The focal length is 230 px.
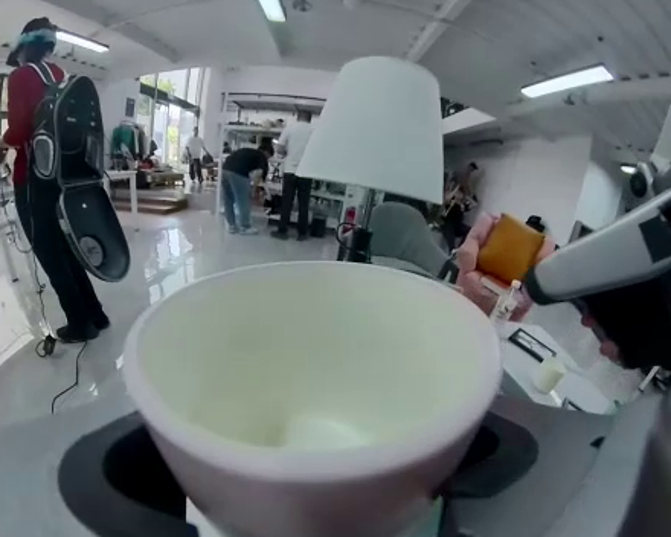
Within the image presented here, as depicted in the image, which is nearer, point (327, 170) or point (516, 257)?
point (327, 170)

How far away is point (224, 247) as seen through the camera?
2.270 meters

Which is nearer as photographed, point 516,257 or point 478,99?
point 516,257

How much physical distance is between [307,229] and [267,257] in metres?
0.907

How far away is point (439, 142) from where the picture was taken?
0.861ft

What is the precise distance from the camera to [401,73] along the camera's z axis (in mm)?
220

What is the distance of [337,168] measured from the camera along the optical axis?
239 millimetres

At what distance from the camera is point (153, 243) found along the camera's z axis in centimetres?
200.7

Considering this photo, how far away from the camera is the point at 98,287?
46.21 inches

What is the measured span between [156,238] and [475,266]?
3.045m

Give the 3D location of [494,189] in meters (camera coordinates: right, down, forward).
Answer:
(3.664, -1.789, 4.682)

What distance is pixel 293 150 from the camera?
246.3cm

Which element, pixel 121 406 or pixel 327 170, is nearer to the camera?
pixel 327 170

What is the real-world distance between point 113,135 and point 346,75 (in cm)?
536.3

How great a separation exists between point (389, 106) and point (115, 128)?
5.412 m

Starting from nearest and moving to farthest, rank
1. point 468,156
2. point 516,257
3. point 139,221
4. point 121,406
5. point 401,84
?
point 401,84 → point 121,406 → point 516,257 → point 139,221 → point 468,156

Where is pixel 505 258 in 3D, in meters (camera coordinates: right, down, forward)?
(1.210, -0.075, 1.472)

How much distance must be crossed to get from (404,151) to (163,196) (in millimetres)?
4274

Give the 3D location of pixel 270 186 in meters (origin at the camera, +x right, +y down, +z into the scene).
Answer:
(-0.953, -1.236, 3.260)

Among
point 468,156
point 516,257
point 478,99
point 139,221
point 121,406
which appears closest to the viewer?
point 121,406

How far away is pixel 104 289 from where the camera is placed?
1189 millimetres

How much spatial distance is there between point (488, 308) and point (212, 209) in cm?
390.3

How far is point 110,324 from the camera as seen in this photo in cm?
95.5
